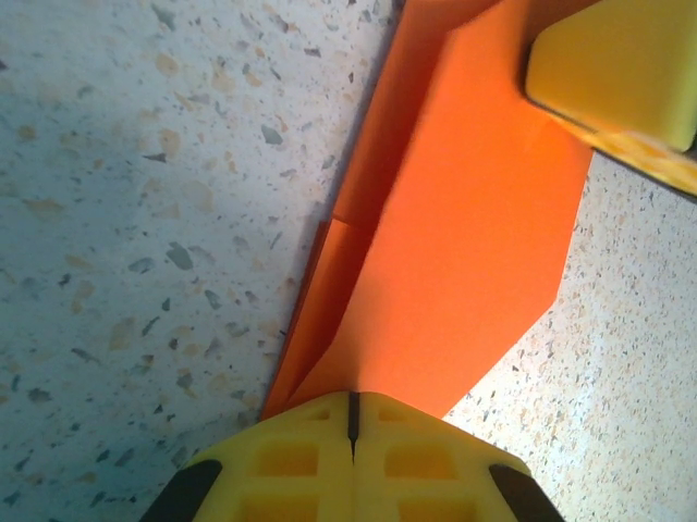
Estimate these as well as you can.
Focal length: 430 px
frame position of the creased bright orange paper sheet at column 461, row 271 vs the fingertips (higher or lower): Higher
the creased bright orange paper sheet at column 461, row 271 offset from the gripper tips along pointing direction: 3.0 cm
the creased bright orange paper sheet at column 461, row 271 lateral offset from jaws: Right: 2.7 cm
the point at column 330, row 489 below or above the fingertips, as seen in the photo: Below
